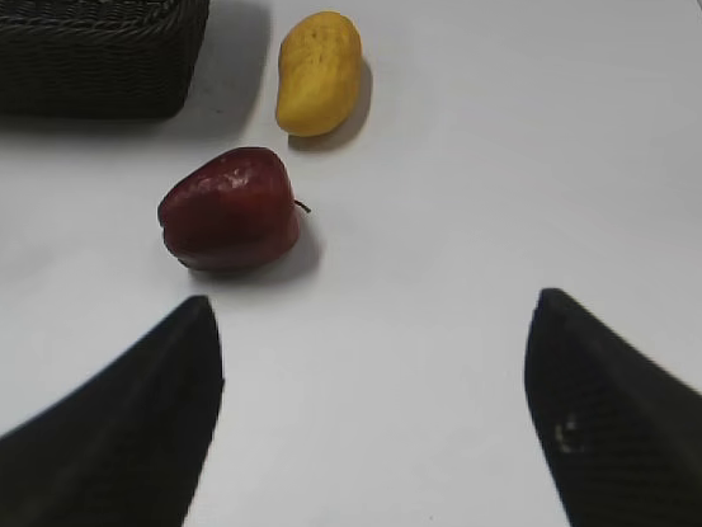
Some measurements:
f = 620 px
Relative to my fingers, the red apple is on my left.
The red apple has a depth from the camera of 34.8 cm.
